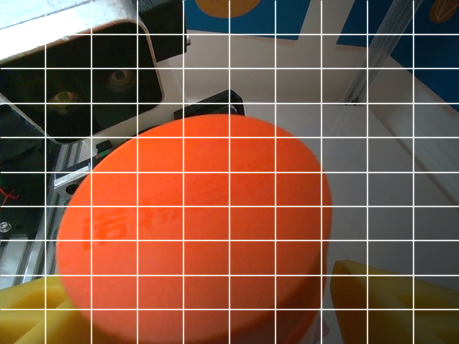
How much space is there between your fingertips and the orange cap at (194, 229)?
about 4.1 centimeters

